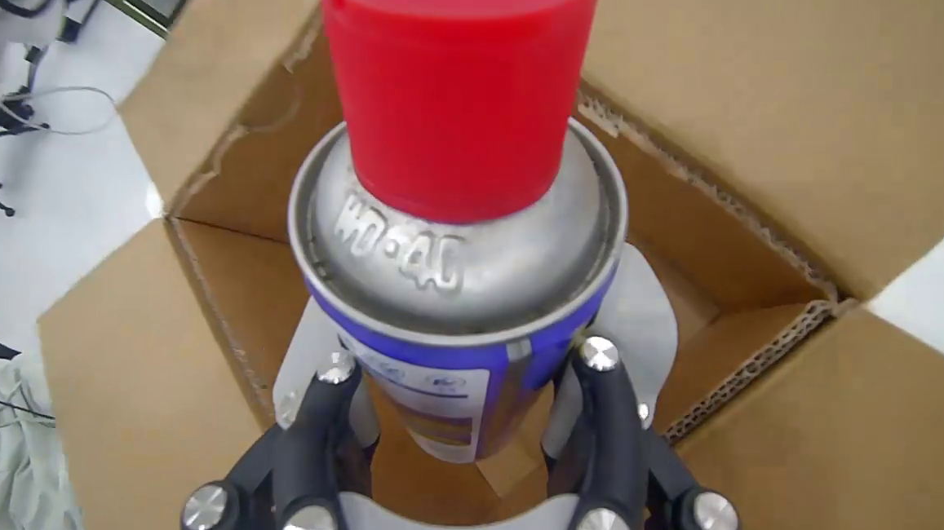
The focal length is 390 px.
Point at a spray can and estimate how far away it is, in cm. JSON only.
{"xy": [458, 223], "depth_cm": 6.1}
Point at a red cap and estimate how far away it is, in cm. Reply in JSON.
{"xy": [458, 19], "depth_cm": 4.0}
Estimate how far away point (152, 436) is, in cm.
22.4
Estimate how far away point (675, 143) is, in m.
0.137
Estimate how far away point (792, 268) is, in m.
0.131
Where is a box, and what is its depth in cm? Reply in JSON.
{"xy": [796, 70], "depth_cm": 11.6}
